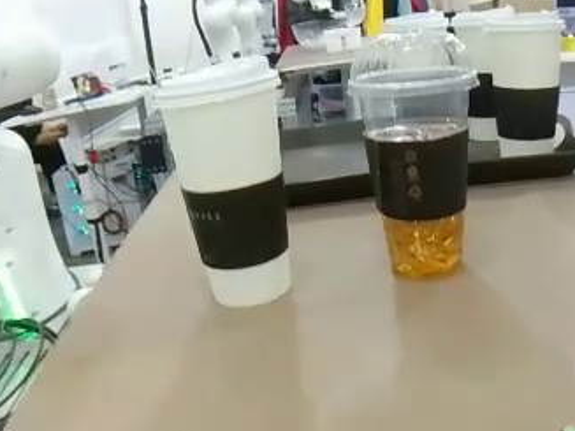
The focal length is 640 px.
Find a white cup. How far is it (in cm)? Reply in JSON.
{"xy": [217, 108], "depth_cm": 38.8}
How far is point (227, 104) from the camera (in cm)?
39.0
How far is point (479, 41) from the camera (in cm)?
75.7
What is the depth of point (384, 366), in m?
0.372
